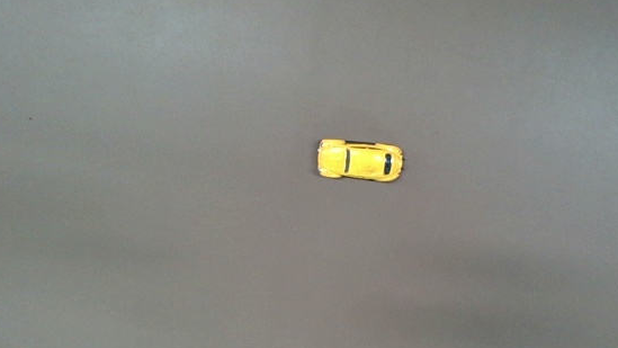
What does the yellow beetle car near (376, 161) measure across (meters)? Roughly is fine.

0.04

